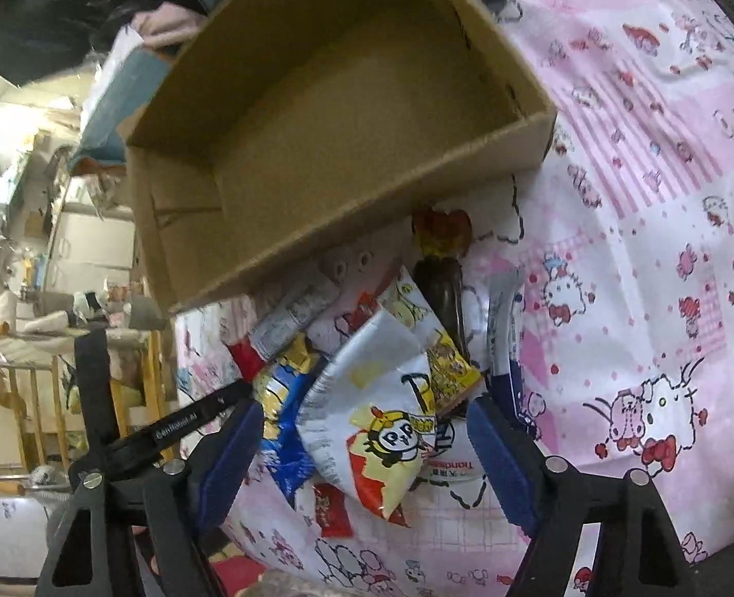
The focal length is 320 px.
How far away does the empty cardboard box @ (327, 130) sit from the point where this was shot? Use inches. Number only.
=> 8.6
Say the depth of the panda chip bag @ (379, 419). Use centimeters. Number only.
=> 13.3
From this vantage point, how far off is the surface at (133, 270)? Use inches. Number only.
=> 80.6
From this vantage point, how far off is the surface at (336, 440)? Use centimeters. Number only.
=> 12.4
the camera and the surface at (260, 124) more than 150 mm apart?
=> yep
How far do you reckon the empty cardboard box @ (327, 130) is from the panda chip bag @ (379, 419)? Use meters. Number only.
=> 0.204
